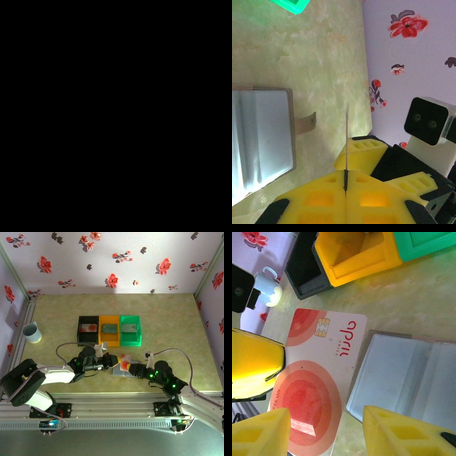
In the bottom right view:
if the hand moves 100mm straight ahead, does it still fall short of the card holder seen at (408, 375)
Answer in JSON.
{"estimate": false}
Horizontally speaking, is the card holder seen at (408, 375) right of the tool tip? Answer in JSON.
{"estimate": true}
